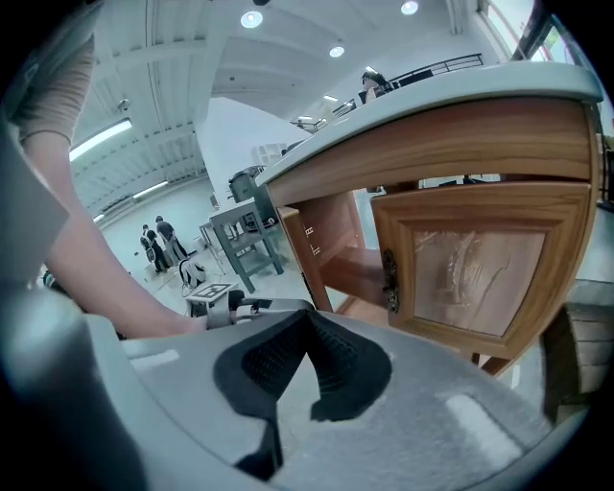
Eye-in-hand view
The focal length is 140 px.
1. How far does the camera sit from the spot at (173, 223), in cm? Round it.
Roughly 334 cm.
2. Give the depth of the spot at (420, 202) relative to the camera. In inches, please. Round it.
Roughly 5 in.
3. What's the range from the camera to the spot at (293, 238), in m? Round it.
Roughly 0.39 m.
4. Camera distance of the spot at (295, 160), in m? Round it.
Roughly 0.22 m.
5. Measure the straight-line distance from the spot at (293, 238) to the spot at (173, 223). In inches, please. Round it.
Roughly 194 in.
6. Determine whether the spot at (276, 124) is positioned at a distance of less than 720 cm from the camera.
Yep.
